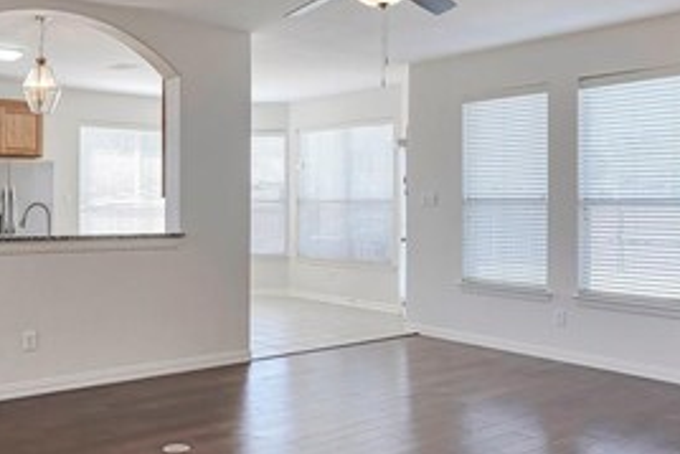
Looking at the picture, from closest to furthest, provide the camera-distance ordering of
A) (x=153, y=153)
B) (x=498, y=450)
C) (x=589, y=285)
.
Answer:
(x=498, y=450) → (x=589, y=285) → (x=153, y=153)

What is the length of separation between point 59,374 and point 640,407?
12.3 ft

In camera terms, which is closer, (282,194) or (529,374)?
(529,374)

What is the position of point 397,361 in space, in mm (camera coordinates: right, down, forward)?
(427, 1063, 6262)

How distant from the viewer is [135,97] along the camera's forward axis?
9437mm

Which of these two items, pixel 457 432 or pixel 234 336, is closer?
pixel 457 432

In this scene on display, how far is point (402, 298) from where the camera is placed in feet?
30.1

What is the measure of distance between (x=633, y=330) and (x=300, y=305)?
4378mm

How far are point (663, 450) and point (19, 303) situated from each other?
386 centimetres

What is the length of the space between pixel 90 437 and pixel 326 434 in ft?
4.20

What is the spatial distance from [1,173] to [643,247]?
6.13m

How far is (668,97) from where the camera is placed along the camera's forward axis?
19.1ft

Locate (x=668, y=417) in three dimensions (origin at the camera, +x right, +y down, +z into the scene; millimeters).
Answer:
(1930, 1128, 4882)

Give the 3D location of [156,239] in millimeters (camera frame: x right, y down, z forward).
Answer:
(-1357, 90, 5546)

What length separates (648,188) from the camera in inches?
234

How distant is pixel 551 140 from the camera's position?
6.43 meters

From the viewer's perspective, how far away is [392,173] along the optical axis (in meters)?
9.32

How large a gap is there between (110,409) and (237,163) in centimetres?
219

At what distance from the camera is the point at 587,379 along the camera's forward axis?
582 centimetres

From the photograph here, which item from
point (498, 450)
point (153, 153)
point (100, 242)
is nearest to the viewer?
point (498, 450)

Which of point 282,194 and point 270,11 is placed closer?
point 270,11

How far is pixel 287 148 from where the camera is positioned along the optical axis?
10.6 metres

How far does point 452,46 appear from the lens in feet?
22.0
